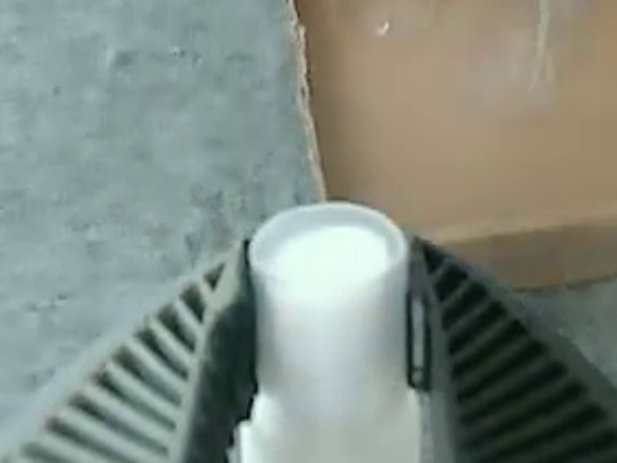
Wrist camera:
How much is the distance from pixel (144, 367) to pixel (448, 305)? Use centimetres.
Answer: 3.6 centimetres
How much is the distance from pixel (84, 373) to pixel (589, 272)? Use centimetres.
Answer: 28.8 centimetres
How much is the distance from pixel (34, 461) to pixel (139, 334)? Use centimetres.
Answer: 2.2 centimetres
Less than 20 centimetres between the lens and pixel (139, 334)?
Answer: yes
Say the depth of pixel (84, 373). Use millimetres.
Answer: The depth is 108 millimetres.
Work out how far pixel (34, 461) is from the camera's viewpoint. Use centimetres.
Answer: 9.7 centimetres from the camera.
